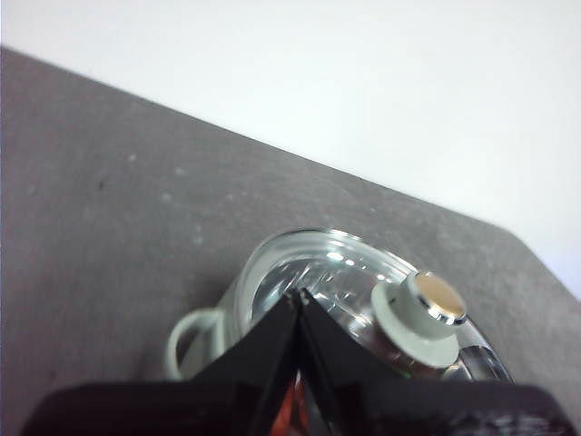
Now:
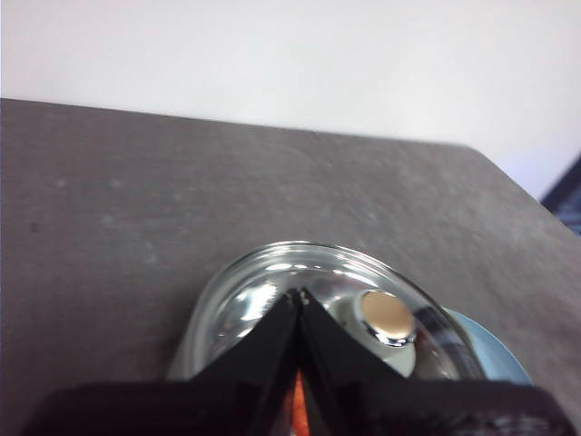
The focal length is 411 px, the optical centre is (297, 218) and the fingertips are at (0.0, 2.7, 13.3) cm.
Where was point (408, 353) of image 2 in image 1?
[453, 342]
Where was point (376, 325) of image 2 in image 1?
[429, 299]
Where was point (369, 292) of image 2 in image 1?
[423, 274]
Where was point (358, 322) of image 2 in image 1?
[411, 296]
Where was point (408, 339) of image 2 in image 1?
[459, 320]
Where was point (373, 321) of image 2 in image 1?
[426, 296]
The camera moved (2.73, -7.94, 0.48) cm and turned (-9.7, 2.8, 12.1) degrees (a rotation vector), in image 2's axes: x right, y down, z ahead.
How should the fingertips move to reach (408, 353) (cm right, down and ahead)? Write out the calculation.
Match in image 1: (453, 342)
Lens distortion: small
Without the rotation = (453, 342) rotated by (9.7, -2.8, -12.1) degrees = (441, 237)
Parallax in y = 237 - 353 = -116 px
Pixels from centre = 237 - 218 = 19 px
Depth = (focal length · move down - pixels from centre · move ahead) / parallax = (411 · (-7.94) - 19 · 0.48) / (-116) = (-3263.34 - 9.12) / (-116) = -3272.46 / (-116) = 28.2 cm
Right of the camera = (x - centre x) · depth / focal length = (408 - 297) · 28.2 / 411 = 7.6 cm
Down from the camera = (y - centre y) · depth / focal length = (353 - 218) · 28.2 / 411 = 9.3 cm
Offset = (right, down, depth) - fingertips = (7.6, 9.3, 28.2) - (0.0, 2.7, 13.3) = (7.6, 6.6, 14.9) cm
Would the fingertips close on that exact spot? no
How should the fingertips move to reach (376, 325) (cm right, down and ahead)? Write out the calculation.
Match in image 1: (429, 299)
Lens distortion: small
Without the rotation = (429, 299) rotated by (9.7, -2.8, -12.1) degrees = (412, 202)
Parallax in y = 202 - 325 = -123 px
Pixels from centre = 202 - 218 = -16 px
Depth = (focal length · move down - pixels from centre · move ahead) / parallax = (411 · (-7.94) - (-16) · 0.48) / (-123) = (-3263.34 - (-7.68)) / (-123) = -3255.66 / (-123) = 26.5 cm
Right of the camera = (x - centre x) · depth / focal length = (376 - 297) · 26.5 / 411 = 5.1 cm
Down from the camera = (y - centre y) · depth / focal length = (325 - 218) · 26.5 / 411 = 6.9 cm
Offset = (right, down, depth) - fingertips = (5.1, 6.9, 26.5) - (0.0, 2.7, 13.3) = (5.1, 4.2, 13.2) cm
Would the fingertips close on that exact spot? no
